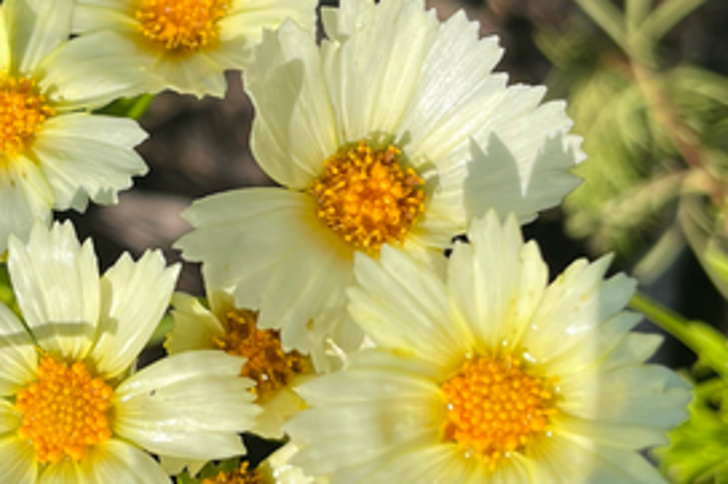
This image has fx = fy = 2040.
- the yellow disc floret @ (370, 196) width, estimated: 1 centimeter
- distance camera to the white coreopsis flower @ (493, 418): 22 centimeters
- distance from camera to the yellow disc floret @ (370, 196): 22 centimeters
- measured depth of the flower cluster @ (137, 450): 22 centimeters
